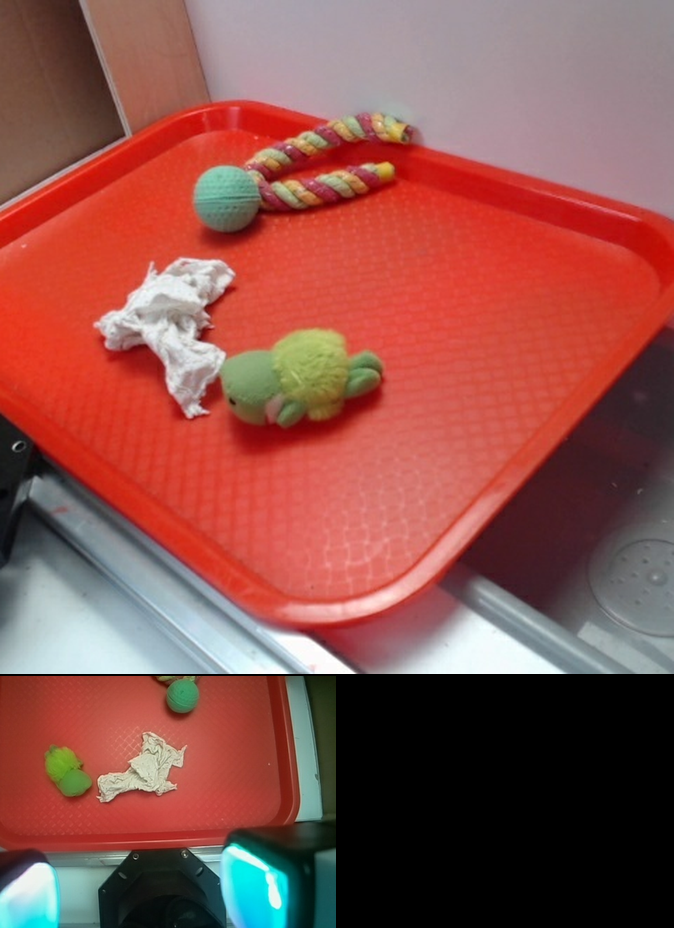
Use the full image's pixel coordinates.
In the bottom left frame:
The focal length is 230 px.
Operator: How much distance lies between the white paper at [143, 770] and the red tray at [29, 698], point to point, in centimeters? Return JSON.
Robot: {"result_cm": 19.0}
Operator: For my lab report, what is the width of the teal ball at [182, 696], in centimeters? Return JSON.
Robot: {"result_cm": 4.0}
